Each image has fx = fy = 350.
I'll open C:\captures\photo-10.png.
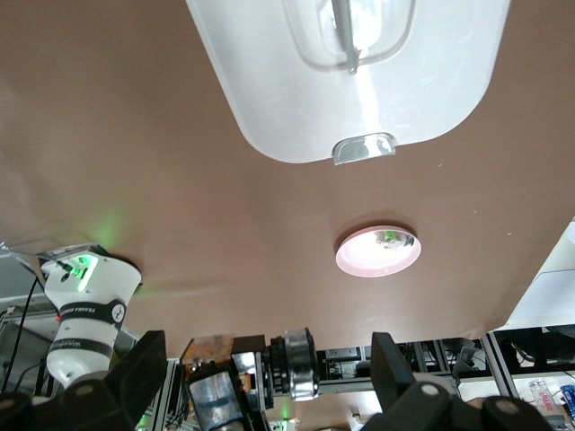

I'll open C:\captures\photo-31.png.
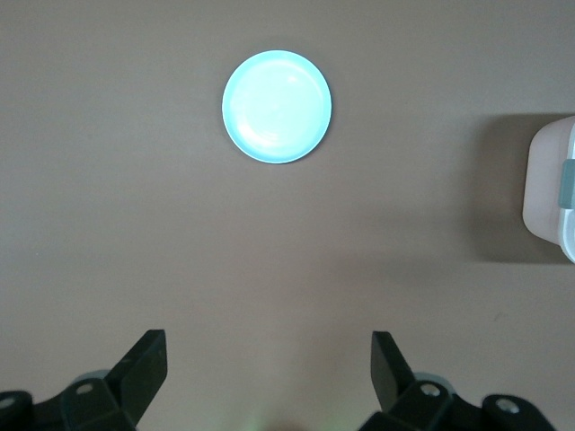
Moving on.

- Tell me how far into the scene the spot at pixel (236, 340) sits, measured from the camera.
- Around 67.3 centimeters.
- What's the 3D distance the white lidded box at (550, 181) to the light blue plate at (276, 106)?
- About 44.1 centimeters, straight-line.
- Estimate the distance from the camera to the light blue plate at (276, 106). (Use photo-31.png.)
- Maybe 59.9 centimeters.
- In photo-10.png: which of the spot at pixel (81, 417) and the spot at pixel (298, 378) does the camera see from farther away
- The spot at pixel (298, 378) lies farther out.
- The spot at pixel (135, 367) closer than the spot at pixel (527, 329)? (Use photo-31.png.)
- yes
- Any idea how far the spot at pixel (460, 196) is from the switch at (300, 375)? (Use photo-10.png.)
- 50.8 centimeters
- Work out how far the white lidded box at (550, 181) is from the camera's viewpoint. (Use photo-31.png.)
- Estimated at 51.3 centimeters.
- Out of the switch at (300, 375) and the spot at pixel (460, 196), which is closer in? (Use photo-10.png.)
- The switch at (300, 375), I think.
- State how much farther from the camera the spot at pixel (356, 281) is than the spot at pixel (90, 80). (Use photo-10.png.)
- 43.0 centimeters.
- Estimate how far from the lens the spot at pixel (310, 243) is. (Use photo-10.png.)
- That's 75.3 centimeters.
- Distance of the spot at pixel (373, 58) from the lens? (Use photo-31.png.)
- About 58.5 centimeters.
